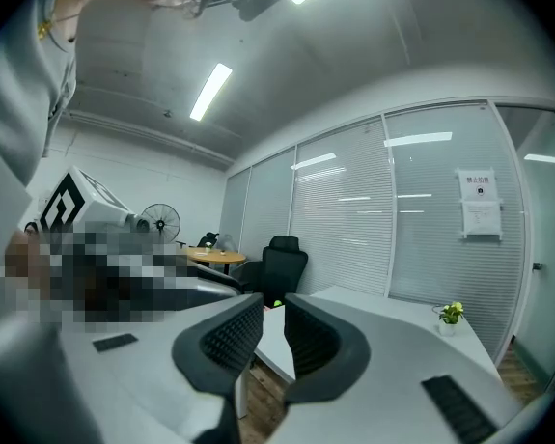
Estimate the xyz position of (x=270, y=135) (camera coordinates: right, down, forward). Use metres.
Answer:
(-0.108, -1.414, 2.159)

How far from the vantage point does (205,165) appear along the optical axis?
2.803 meters

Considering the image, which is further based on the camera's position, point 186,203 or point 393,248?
point 186,203

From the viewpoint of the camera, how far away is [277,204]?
1.837 metres

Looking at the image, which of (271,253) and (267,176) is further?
(267,176)

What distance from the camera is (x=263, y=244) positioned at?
1909mm

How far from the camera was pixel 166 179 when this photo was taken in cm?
232.1

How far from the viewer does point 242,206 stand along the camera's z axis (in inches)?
95.13

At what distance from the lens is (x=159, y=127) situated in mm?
2148

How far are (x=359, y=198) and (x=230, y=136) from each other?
288.7cm

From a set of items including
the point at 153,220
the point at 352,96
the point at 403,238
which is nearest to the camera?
the point at 403,238

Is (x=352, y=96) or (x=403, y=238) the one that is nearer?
(x=403, y=238)

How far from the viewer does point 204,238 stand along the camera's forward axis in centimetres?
265.1

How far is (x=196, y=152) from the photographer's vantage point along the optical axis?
242.3 cm

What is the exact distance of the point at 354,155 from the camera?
121.1cm

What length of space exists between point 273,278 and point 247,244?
0.880 metres

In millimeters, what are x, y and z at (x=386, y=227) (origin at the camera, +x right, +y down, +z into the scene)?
(837, 45, 968)

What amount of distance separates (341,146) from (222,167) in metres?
2.615

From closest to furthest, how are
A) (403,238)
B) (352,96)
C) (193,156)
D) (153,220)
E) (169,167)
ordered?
(403,238) < (352,96) < (153,220) < (169,167) < (193,156)

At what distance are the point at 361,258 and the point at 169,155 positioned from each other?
3486 mm

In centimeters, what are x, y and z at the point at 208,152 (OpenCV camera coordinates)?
(-128.4, -129.1, 236.8)

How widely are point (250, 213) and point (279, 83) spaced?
2119mm

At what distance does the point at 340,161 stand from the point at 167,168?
2980 millimetres
